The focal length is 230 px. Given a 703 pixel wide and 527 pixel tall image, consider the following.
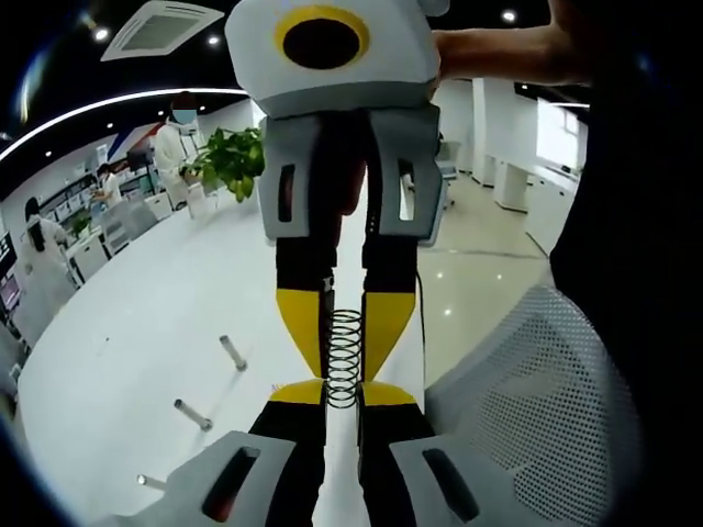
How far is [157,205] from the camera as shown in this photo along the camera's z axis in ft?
7.329

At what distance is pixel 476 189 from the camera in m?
3.769

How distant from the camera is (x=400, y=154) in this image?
0.280ft

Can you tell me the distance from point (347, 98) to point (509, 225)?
126.32 inches

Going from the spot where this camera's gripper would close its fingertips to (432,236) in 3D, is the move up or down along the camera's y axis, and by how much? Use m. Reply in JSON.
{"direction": "up", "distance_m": 0.074}

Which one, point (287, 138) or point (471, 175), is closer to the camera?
point (287, 138)

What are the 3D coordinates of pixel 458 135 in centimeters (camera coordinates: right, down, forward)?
(245.1, -301.1, 396.5)

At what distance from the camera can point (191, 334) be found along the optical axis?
307 mm

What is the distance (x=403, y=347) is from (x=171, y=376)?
1.075 feet

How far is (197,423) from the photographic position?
173 mm

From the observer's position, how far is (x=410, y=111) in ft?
0.262

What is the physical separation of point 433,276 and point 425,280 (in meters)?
0.088

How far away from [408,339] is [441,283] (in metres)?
1.505

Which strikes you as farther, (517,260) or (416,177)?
(517,260)

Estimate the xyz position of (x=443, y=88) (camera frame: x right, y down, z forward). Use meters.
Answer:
(2.075, -3.957, 3.441)

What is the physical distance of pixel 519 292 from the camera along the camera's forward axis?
145.6 centimetres

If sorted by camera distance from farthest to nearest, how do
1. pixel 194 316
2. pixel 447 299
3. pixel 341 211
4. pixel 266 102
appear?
1. pixel 447 299
2. pixel 194 316
3. pixel 341 211
4. pixel 266 102

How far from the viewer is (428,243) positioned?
9.0 centimetres

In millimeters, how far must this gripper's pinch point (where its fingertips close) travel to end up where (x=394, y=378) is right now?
149

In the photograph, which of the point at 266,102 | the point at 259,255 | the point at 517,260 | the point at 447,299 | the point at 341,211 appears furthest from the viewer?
the point at 517,260

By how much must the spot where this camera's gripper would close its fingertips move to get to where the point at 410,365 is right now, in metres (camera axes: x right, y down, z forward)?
(0.073, 0.050, 0.139)

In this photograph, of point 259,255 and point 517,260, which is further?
point 517,260

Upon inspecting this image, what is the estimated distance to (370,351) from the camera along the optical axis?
9.6 centimetres

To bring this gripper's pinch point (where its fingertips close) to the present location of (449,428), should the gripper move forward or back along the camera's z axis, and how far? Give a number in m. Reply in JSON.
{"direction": "forward", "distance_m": 0.062}

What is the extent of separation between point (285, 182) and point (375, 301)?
0.213ft

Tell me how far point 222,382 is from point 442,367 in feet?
3.751

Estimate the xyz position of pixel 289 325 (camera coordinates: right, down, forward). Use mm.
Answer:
(-25, 23, 99)
